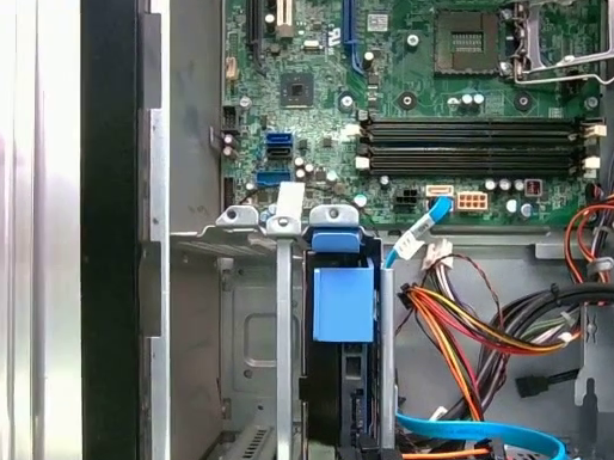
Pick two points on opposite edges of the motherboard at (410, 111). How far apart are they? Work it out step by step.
True size ≈ 24.2 cm
Edge pixels: (223, 111), (599, 111)
Size in pixels = 599 − 223 = 376 px
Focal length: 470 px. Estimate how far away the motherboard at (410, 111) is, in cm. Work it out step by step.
Distance = focal length × true size / size in pixels = 470 × 24.2 / 376 = 30.2 cm
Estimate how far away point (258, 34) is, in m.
0.303
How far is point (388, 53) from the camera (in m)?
0.307
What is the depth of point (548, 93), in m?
0.305
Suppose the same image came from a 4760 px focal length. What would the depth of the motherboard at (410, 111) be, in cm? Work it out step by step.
Distance = focal length × true size / size in pixels = 4760 × 24.2 / 376 = 306.4 cm
